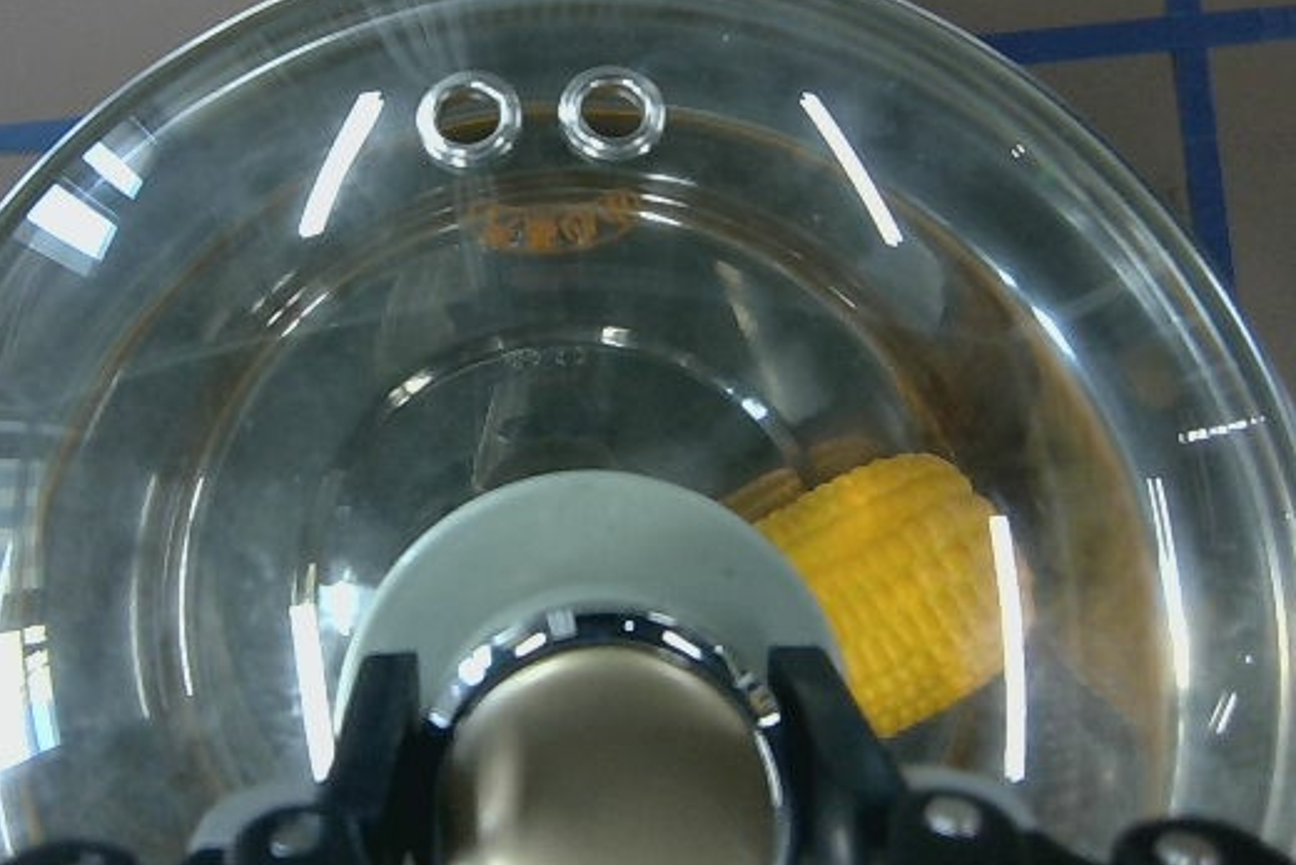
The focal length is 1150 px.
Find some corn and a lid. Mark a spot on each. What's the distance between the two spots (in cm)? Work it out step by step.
Corn: at (888, 542), depth: about 22.1 cm
Lid: at (634, 160), depth: about 21.3 cm
Gap across the image: about 8.8 cm
Depth gap = 22.1 - 21.3 = 0.8 cm
Total distance = sqrt(gap across the image^2 + depth gap^2) = sqrt(8.8^2 + 0.8^2) = 8.8 cm
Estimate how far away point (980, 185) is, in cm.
19.7
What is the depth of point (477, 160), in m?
0.213
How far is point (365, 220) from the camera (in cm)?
21.5
